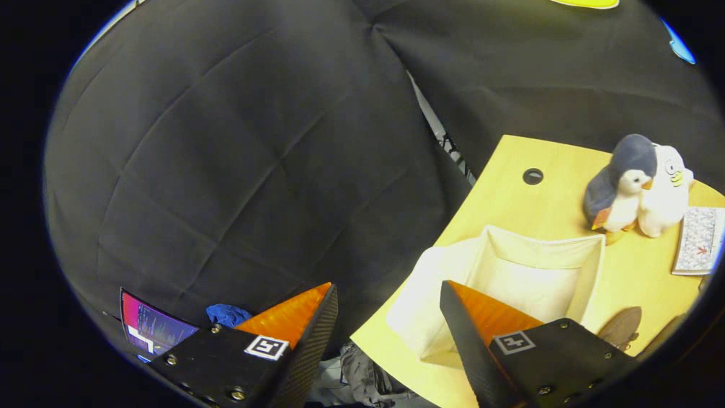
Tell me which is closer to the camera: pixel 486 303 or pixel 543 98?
pixel 486 303

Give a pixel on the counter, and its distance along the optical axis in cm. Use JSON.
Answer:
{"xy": [553, 208], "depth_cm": 41.5}

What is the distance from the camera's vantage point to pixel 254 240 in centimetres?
71.7

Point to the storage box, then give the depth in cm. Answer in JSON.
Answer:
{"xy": [532, 269], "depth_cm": 36.8}

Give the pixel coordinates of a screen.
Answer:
[150,327]

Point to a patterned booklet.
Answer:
(701, 239)

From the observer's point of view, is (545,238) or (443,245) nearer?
(545,238)

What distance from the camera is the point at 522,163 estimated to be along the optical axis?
0.542 m

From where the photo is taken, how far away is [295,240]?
79.1 cm

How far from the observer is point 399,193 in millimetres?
926

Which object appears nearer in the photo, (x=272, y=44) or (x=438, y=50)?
(x=272, y=44)

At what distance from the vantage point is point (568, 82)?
0.349 metres

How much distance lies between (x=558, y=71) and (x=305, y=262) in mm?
1071

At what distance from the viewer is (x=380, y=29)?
60.5 centimetres

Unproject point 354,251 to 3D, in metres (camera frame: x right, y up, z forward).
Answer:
(-0.033, -0.218, 0.935)

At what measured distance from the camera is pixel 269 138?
2.063 feet

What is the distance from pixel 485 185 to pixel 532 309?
1.288ft

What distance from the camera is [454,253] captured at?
1.612 feet

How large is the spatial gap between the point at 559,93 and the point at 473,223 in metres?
0.488

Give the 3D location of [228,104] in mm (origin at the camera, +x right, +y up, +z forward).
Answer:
(-383, 306, 530)

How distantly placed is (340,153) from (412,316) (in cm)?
58.2
